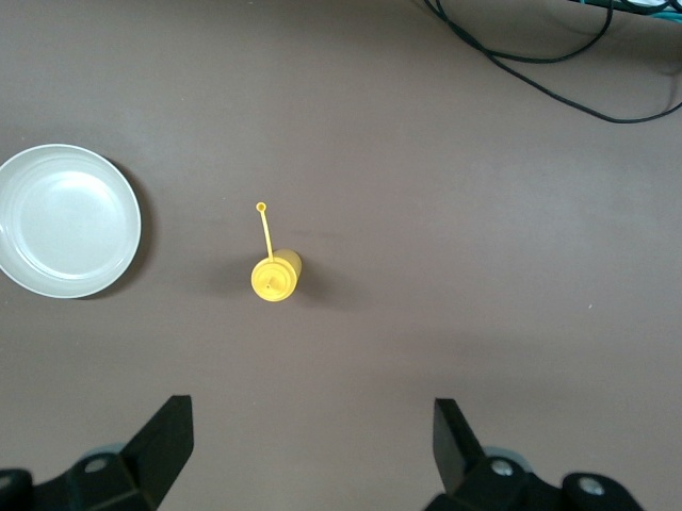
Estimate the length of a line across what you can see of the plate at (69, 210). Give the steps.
Real span: about 19.7 cm
Edge pixels: (70, 146), (70, 297)
Apparent span = 297 - 146 = 151 px
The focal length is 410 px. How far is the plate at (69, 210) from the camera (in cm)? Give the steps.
Depth = focal length * real span / apparent span = 410 * 19.7 / 151 = 53.5 cm
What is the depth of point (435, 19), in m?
0.559
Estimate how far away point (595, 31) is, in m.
0.570
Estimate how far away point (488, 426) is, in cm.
60.6
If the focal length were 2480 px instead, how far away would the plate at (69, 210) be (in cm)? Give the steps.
Depth = focal length * real span / apparent span = 2480 * 19.7 / 151 = 323.5 cm
